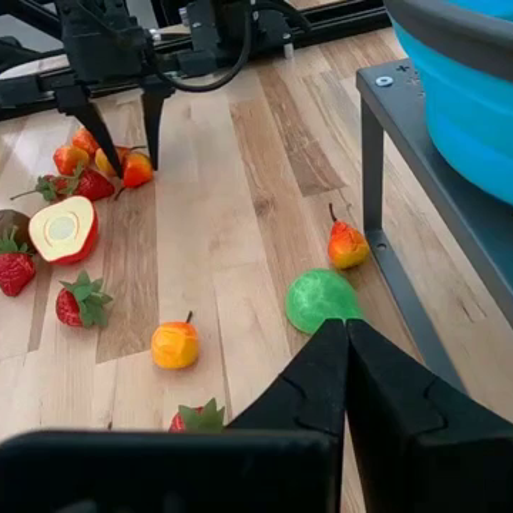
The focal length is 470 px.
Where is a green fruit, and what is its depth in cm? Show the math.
Pixel: (321, 299)
Edge pixels: (287, 308), (352, 289)
Apparent span = √((352 - 287)² + (308 - 289)²) = 68 px
Physical span ≈ 4.7 cm
Distance from the camera = focal length × physical span / apparent span = 470 × 4.7 / 68 = 32.5 cm
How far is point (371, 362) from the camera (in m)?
0.081
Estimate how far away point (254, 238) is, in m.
0.385
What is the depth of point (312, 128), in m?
0.482
